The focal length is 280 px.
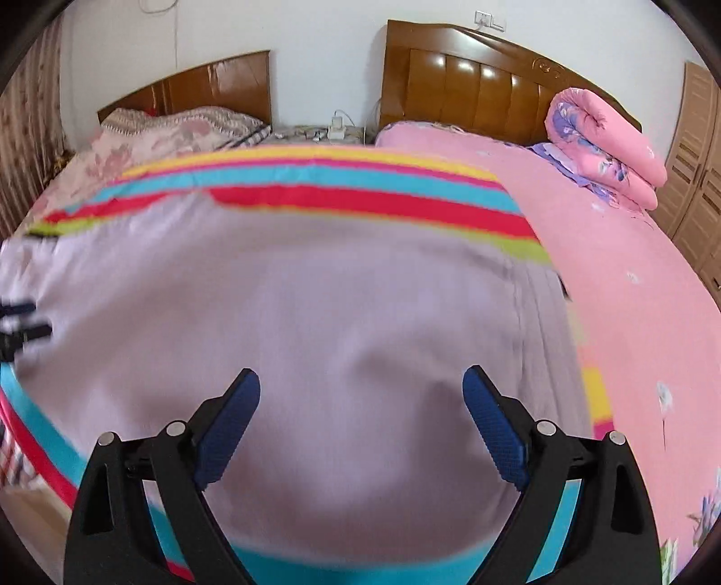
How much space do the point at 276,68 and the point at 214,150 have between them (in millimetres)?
624

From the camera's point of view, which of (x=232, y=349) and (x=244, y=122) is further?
(x=244, y=122)

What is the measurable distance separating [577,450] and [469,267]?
0.162 metres

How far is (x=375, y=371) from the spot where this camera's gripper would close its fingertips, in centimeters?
1.9

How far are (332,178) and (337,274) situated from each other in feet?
0.698

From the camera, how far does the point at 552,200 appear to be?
63.7 centimetres

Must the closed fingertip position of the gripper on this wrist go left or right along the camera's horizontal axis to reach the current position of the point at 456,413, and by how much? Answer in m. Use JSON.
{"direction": "right", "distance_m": 0.047}

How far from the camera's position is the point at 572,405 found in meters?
0.129

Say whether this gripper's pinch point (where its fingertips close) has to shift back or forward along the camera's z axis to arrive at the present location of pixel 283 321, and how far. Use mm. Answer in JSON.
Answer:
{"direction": "forward", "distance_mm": 40}

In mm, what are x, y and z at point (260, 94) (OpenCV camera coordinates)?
(-567, -1132, 1167)

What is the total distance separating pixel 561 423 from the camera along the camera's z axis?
0.397 feet

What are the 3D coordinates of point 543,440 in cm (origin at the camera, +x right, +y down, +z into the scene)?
(5.3, 4.1, 6.1)

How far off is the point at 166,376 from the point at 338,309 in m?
0.121

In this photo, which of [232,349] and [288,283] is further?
[288,283]

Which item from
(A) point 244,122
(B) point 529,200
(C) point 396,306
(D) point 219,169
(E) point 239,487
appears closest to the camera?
(E) point 239,487

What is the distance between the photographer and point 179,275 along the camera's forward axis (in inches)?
7.62

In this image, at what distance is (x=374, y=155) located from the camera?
424 mm

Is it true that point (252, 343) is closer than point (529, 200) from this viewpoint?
Yes

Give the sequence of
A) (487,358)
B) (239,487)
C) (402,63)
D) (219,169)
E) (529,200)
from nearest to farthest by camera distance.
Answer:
(239,487) → (487,358) → (219,169) → (529,200) → (402,63)

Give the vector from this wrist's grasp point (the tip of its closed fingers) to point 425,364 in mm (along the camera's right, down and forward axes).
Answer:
(34, 1, 21)

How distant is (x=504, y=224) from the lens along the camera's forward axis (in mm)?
305

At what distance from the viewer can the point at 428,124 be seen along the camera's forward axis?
1.085 meters

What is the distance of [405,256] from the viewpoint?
208 millimetres

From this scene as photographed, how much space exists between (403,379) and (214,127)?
1.505 metres

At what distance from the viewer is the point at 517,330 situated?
0.546 feet

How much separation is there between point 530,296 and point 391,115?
1348 mm

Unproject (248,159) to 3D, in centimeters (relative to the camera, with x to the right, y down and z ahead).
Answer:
(-19.6, -23.9, 40.9)
